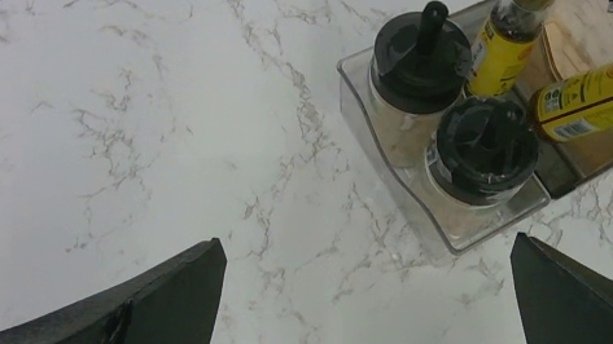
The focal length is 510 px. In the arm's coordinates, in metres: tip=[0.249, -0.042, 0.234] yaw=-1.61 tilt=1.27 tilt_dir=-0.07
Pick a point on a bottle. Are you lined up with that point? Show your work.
Bottle: at (509, 34)
Where the gripper would land if it went straight down: (337, 336)
Offset right in the picture ≈ 0.104 m
Offset up in the picture ≈ 0.179 m
Picture right, in the arm's axes = (cos(yaw), sin(yaw)) = (cos(-1.61), sin(-1.61)) = (-0.039, -0.999)
Picture up, in the arm's axes = (-sin(yaw), cos(yaw)) = (0.999, -0.039)
Move = offset right × picture right + offset up × picture up = 0.104 × (-0.039, -0.999) + 0.179 × (0.999, -0.039) = (0.175, -0.111) m
Goal = tip + move = (0.249, -0.042) + (0.175, -0.111) = (0.424, -0.153) m
Length of the move = √(0.175² + (-0.111)²) = 0.207 m
Lined up (within 0.02 m)? 0.207 ≥ 0.02, so no
